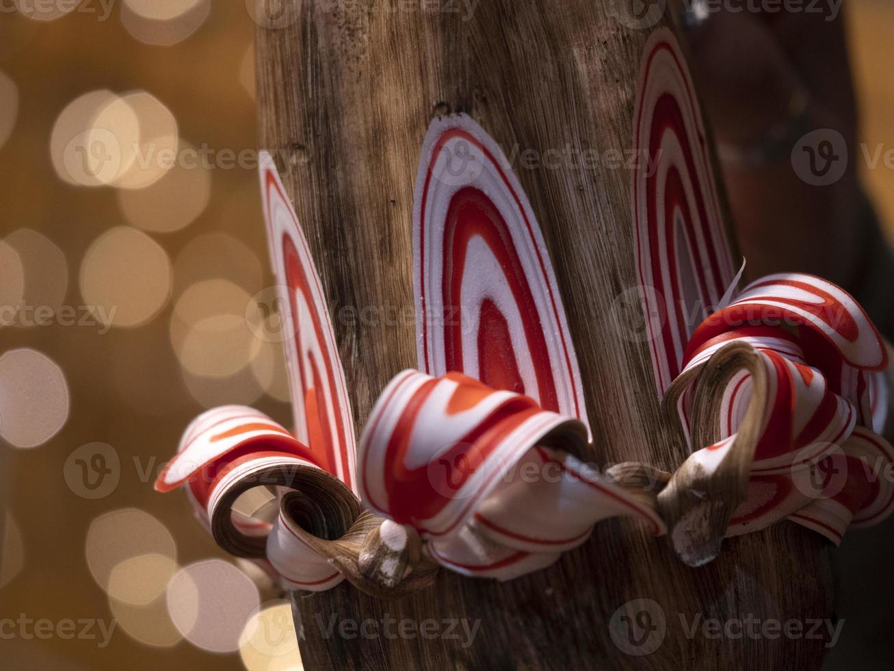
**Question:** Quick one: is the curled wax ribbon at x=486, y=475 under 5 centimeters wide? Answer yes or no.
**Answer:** yes

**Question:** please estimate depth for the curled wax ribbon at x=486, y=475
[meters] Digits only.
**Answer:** 0.194

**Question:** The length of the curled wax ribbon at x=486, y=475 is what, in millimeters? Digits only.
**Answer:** 50

